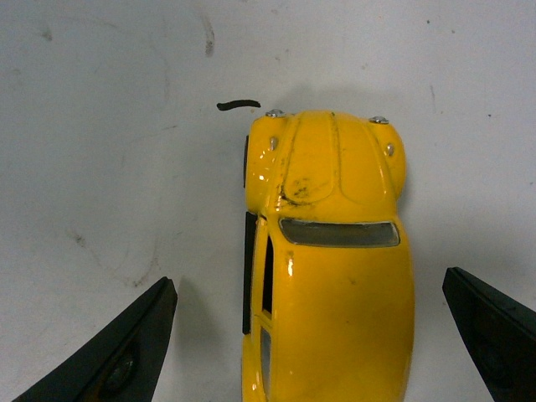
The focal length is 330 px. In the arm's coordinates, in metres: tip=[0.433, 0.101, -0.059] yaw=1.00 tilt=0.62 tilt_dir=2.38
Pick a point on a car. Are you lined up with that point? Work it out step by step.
Car: pixel (330, 268)
Spot straight below the gripper: (294, 279)
Gap right in the image ≈ 0.003 m
Gap up in the image ≈ 0.006 m
Image right, in the arm's axes = (cos(yaw), sin(yaw)) = (cos(1.00), sin(1.00)) = (0.540, 0.841)
Image up, in the arm's axes = (-sin(yaw), cos(yaw)) = (-0.841, 0.540)
Move = gap right × image right + gap up × image up = 0.003 × (0.540, 0.841) + 0.006 × (-0.841, 0.540) = (-0.003, 0.006) m
Goal = tip + move = (0.433, 0.101) + (-0.003, 0.006) = (0.430, 0.107) m
Distance to move = √((-0.003)² + 0.006²) = 0.007 m
Lined up (within 0.02 m)? 0.007 < 0.02, so yes
